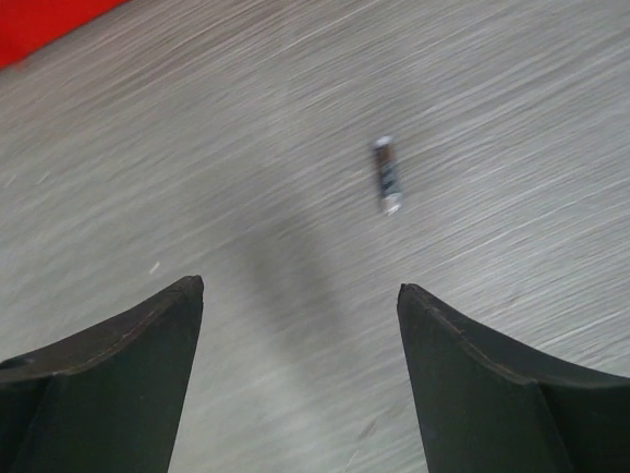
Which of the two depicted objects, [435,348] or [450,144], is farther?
[450,144]

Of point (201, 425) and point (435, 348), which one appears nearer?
point (435, 348)

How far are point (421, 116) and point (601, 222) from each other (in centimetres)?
12.0

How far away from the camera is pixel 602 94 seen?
0.245m

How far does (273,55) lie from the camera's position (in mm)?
252

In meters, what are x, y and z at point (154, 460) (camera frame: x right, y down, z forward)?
(-0.040, 0.055, 0.103)

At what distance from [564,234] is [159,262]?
238mm

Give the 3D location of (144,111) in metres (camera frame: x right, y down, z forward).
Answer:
(-0.103, -0.076, 0.256)

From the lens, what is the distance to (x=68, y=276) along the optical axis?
0.851 ft

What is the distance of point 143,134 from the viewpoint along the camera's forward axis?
0.840 feet

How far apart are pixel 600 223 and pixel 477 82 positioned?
107 mm

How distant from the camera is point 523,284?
0.248m

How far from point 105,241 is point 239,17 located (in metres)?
0.157

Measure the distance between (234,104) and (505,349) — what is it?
0.699 ft

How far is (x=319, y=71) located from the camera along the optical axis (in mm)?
251

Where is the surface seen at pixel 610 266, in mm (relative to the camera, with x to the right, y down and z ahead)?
(170, 17, 245)

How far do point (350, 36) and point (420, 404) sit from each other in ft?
0.690

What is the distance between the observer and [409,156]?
249mm

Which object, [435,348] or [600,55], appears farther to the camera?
[600,55]

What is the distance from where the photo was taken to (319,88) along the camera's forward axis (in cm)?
25.1

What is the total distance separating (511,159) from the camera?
0.811 feet
